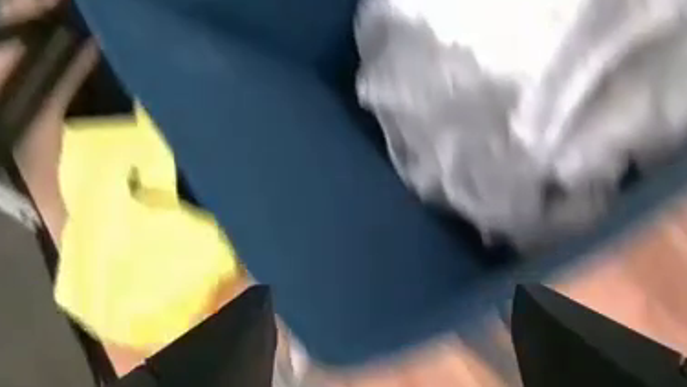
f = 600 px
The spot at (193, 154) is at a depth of 10.1 inches.
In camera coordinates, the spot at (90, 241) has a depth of 23.9 inches.
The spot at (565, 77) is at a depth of 12.6 inches.
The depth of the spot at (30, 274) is 94.9 inches.
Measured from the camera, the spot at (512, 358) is 16.6 inches away.
